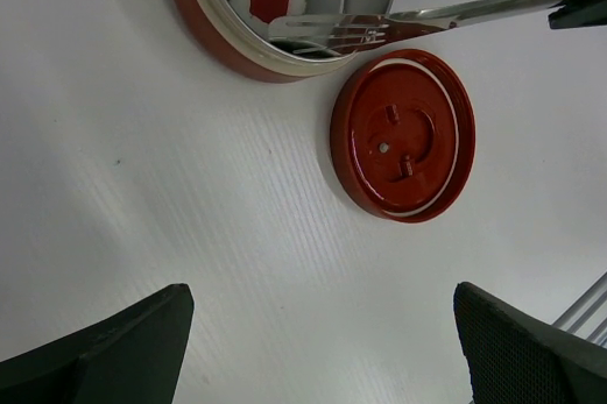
How far back from the lens is the tier at (199, 15)?
(A) 0.075 m
(B) 0.219 m
(C) 0.128 m
Answer: (B) 0.219 m
am i left of the tier at (199, 15)
(A) Yes
(B) No
Answer: (B) No
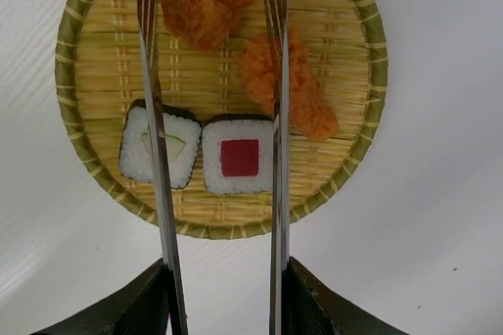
How far back from the lens is the green-centred roll at (178, 149)?
(A) 0.352 m
(B) 0.209 m
(C) 0.123 m
Answer: (B) 0.209 m
am i left of the green-centred roll at (178, 149)
(A) Yes
(B) No
Answer: (B) No
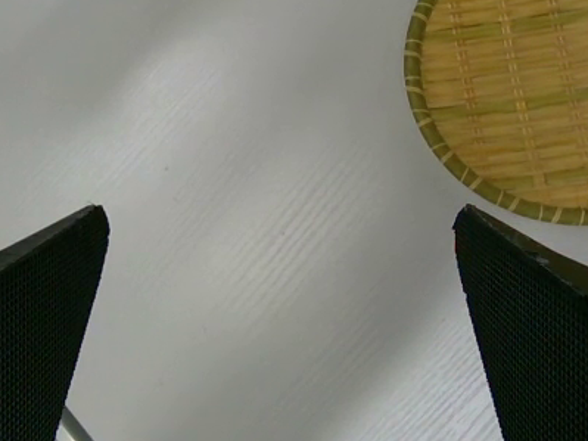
How far back from the lens is the woven plate at (581, 59)?
(A) 0.078 m
(B) 0.125 m
(C) 0.321 m
(D) 0.200 m
Answer: (C) 0.321 m
am i left of the woven plate at (581, 59)
(A) Yes
(B) No
Answer: (A) Yes
